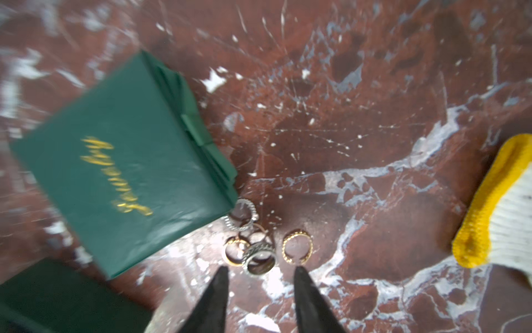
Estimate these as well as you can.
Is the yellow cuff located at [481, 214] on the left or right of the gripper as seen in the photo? From what I can see, right.
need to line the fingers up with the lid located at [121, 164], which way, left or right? For the lid located at [121, 164], it's left.
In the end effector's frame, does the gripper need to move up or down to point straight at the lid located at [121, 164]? It's up.
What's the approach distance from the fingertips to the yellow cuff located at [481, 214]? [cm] 2.6 cm.
